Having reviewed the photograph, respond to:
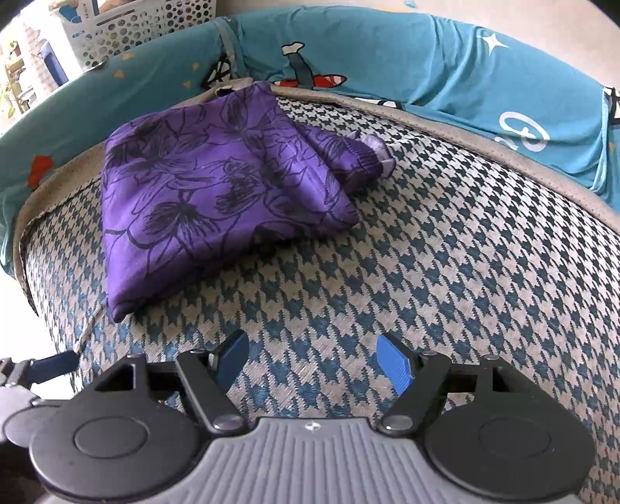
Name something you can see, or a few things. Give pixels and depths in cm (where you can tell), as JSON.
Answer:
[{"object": "ribbed cuff", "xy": [364, 159], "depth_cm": 26.4}, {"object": "white perforated basket", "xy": [135, 27]}]

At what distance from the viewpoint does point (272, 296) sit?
0.222 m

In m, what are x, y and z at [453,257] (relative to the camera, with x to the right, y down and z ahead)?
(0.127, 0.003, 0.235)

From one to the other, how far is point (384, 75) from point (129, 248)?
41.9cm

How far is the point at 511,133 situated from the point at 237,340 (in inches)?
16.50

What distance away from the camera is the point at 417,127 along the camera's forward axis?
360mm

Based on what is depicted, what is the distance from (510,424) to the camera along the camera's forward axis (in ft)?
0.148

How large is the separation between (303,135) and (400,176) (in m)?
0.117

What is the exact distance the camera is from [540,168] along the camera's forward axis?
0.290 metres

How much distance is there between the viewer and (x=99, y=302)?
21.8 centimetres

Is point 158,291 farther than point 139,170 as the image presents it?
No

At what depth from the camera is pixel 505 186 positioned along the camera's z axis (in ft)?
0.939

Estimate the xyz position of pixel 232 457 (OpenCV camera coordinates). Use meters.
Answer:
(-0.015, 0.039, 0.044)

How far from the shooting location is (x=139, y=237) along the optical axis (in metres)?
0.203

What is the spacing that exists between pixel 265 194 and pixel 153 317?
5.41 inches

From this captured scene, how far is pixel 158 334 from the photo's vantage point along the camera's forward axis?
20.2cm

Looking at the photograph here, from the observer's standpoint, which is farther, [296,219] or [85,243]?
[85,243]

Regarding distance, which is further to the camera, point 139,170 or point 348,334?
point 139,170
